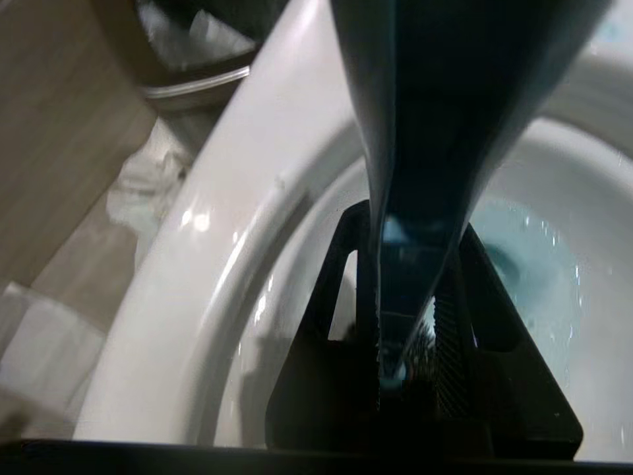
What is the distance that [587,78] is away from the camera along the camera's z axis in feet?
0.71

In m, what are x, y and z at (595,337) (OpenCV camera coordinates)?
(0.207, 0.074, 0.290)

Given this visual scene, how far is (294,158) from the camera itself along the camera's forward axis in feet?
0.67

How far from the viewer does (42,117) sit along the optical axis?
51.7cm

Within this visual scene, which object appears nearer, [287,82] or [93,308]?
[287,82]

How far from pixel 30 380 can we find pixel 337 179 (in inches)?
22.94

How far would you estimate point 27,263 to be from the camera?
0.62 m

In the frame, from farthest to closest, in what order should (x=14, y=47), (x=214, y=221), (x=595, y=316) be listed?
1. (x=14, y=47)
2. (x=595, y=316)
3. (x=214, y=221)

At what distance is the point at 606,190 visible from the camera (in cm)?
26.2

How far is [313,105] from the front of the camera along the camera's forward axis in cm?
20.7

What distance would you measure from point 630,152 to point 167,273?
0.28m

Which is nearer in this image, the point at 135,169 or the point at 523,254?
the point at 523,254

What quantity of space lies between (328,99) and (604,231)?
8.83 inches

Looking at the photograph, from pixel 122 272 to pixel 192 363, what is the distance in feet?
1.68

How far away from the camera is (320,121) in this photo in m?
0.21

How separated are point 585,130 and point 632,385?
17.6cm

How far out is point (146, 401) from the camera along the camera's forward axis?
185mm

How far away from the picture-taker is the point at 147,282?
0.19 metres

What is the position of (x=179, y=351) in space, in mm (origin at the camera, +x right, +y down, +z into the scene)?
(-59, 49, 189)

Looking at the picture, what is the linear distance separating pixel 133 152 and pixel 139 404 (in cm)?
57.8

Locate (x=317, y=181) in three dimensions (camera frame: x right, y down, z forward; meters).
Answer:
(0.001, -0.031, 0.230)

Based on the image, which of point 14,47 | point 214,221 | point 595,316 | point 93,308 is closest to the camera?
point 214,221

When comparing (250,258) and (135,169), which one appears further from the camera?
(135,169)
